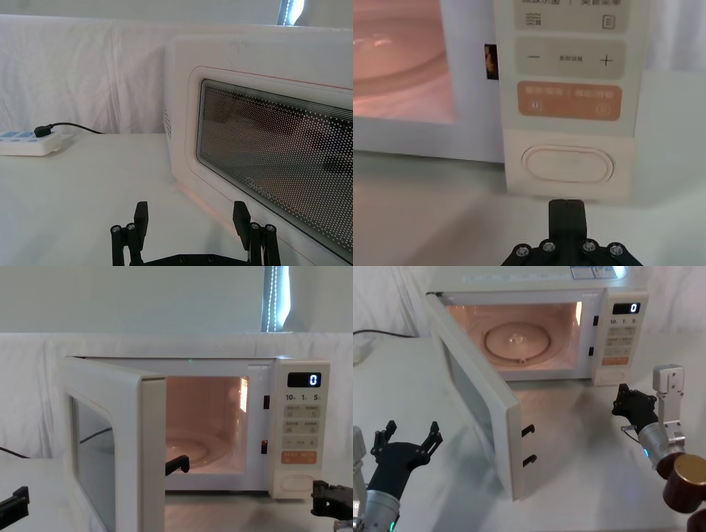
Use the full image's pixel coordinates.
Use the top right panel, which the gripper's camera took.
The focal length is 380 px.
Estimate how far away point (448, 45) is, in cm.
21.3
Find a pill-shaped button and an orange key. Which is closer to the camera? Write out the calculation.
Pill-shaped button: pixel (568, 163), depth ≈ 23.7 cm
Orange key: pixel (570, 100), depth ≈ 21.6 cm
Compare the depths: 21.6 < 23.7
Closer: orange key
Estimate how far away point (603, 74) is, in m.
0.206
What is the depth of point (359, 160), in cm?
30.0
